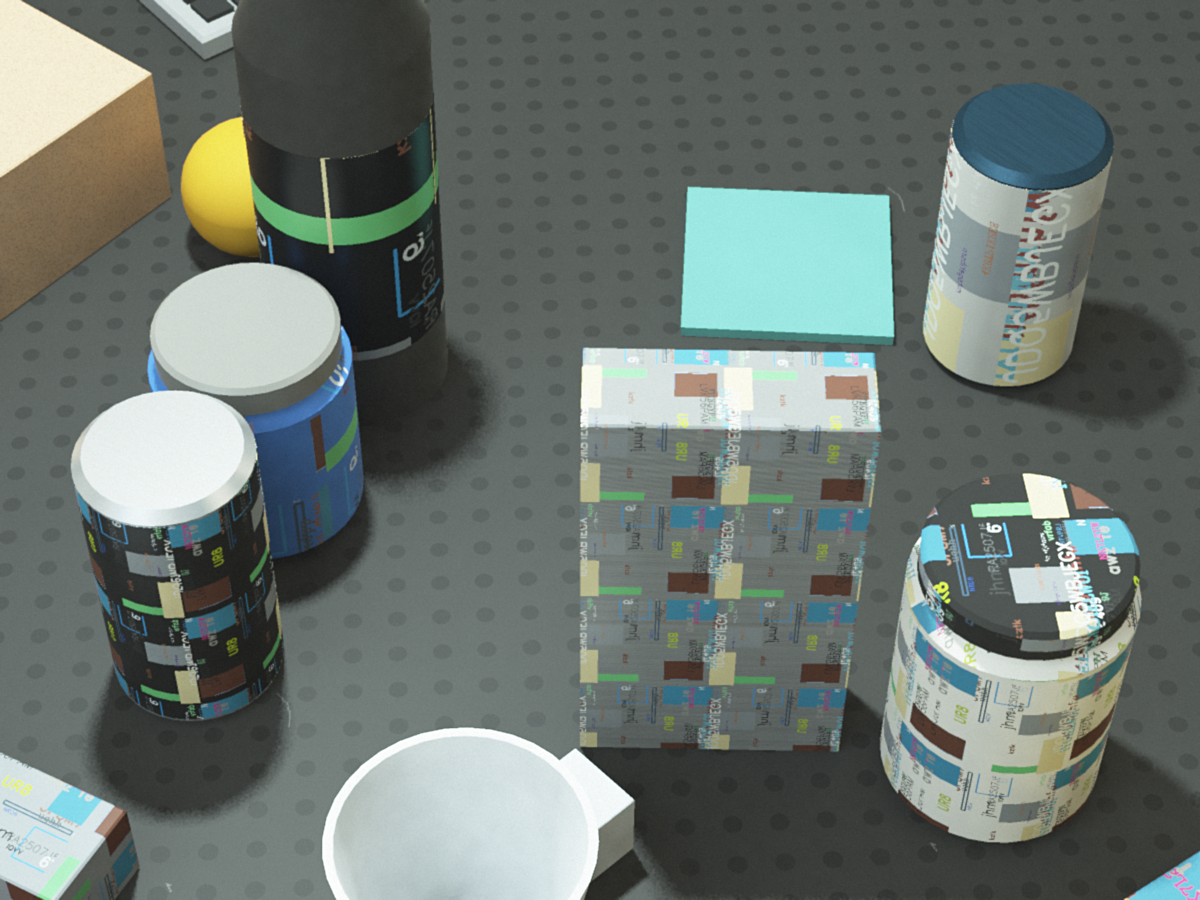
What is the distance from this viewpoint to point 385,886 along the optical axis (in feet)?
2.831

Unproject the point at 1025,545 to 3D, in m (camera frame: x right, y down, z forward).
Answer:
(0.147, 0.033, 0.848)

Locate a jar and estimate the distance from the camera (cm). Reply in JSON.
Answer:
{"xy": [1009, 656], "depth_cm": 83.1}

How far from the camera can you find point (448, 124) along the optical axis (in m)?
1.191

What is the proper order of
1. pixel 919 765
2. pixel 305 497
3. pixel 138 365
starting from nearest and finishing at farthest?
1. pixel 919 765
2. pixel 305 497
3. pixel 138 365

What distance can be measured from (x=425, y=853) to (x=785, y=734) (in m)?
0.149

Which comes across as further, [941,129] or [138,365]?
[941,129]

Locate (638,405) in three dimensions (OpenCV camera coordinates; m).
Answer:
(0.013, -0.015, 0.814)

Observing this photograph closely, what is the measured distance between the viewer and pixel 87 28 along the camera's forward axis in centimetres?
124.0

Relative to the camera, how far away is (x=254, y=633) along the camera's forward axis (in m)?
0.925

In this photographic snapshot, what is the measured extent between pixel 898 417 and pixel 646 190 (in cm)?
18.2

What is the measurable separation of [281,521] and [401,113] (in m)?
0.170

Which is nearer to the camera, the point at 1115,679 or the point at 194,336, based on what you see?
the point at 1115,679

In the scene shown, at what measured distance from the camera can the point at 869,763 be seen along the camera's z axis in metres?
0.936

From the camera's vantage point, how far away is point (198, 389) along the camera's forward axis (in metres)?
0.931

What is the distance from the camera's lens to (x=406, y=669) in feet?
3.164

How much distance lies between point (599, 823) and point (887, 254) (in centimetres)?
35.6

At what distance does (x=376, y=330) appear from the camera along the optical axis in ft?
3.327
